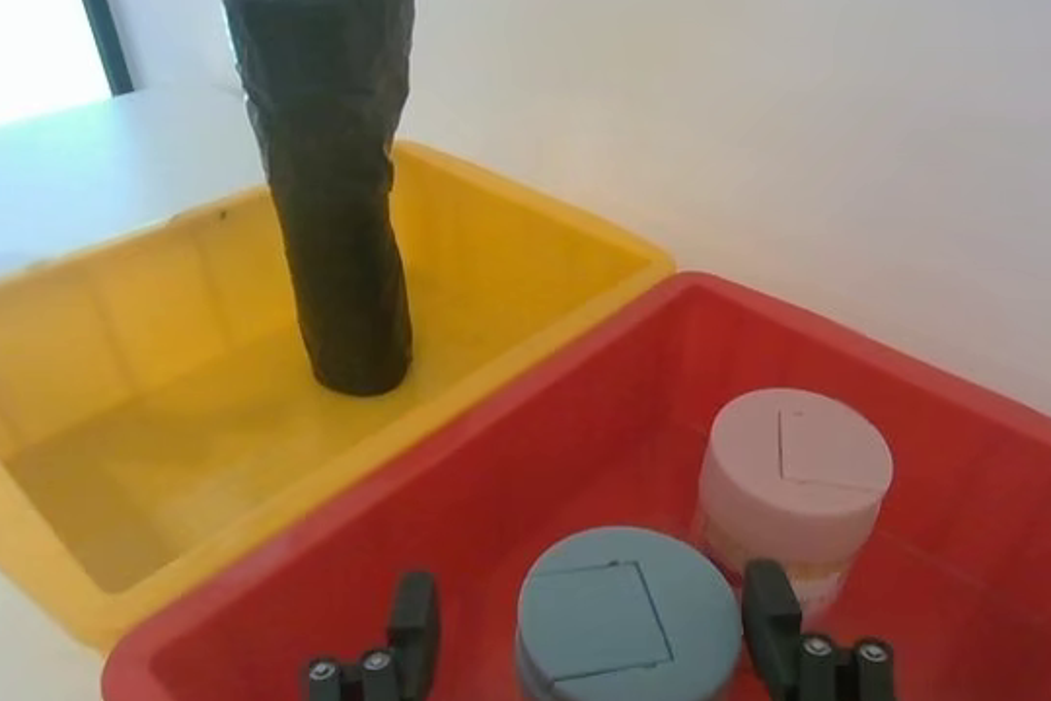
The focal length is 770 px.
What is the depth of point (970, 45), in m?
0.268
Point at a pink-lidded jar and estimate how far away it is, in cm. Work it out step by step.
Location: (795, 483)
Endpoints: (705, 460), (873, 528)
Size in pixels = sqrt((873 - 705)^2 + (528 - 460)^2) = 181 px
Physical size ≈ 4.7 cm
Depth = focal length * physical size / size in pixels = 770 * 4.7 / 181 = 20.0 cm
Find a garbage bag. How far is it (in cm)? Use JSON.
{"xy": [324, 45], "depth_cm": 24.2}
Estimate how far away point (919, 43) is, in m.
0.278
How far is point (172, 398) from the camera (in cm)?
33.7
